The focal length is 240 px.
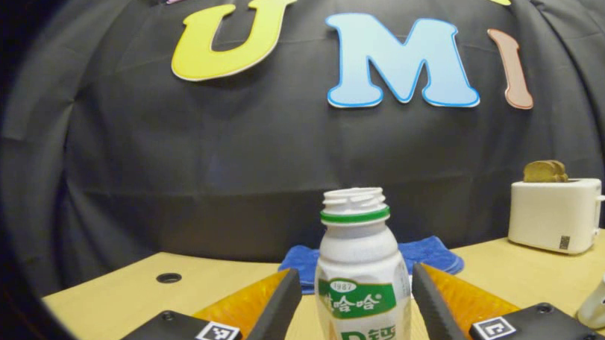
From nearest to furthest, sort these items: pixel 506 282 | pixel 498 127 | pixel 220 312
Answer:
pixel 220 312 → pixel 506 282 → pixel 498 127

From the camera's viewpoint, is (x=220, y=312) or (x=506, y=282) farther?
(x=506, y=282)

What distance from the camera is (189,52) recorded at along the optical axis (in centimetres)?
51.0

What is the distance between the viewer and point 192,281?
1.293ft

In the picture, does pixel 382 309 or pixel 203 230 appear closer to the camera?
pixel 382 309

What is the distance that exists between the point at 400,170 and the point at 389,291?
0.398 meters

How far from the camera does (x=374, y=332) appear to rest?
0.318 feet

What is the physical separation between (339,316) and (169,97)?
0.613 m

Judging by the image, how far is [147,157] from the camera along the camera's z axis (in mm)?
509

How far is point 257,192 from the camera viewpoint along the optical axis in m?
0.486

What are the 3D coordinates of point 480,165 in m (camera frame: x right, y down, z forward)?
(0.410, -0.011, 0.443)

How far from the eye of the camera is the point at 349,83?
0.466 metres

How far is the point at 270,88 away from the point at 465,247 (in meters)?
0.613

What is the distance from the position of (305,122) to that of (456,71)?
39.7cm

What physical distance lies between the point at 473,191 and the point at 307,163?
1.272 ft

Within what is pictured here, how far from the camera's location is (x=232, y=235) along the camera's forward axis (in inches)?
19.51

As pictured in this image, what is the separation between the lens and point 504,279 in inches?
9.77

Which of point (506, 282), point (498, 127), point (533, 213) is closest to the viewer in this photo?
point (506, 282)

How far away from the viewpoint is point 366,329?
3.85 inches

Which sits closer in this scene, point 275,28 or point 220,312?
point 220,312

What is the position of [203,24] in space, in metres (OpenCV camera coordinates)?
(-0.308, -0.452, 0.515)

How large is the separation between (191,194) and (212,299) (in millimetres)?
264

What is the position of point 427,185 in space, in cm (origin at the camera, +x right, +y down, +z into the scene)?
(26.2, 3.8, 45.4)
